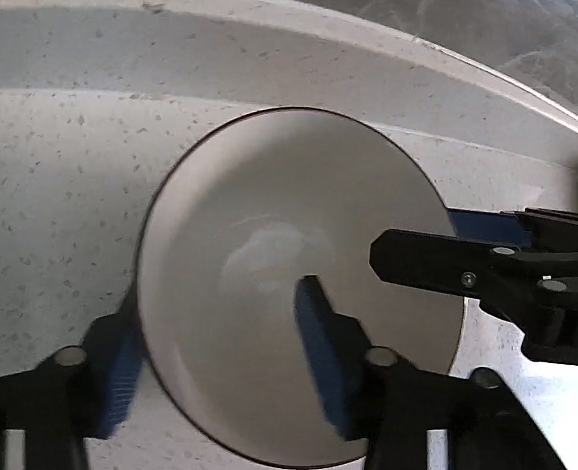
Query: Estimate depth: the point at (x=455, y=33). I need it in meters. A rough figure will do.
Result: 0.18 meters.
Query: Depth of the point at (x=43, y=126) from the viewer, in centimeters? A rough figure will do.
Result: 16 centimeters.
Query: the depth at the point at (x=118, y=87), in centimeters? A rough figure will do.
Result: 17 centimeters.
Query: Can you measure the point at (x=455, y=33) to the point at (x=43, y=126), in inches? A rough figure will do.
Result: 9 inches.
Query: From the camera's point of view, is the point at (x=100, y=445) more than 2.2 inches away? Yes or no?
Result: Yes.
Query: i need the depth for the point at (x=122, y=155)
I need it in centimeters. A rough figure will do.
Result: 17 centimeters.
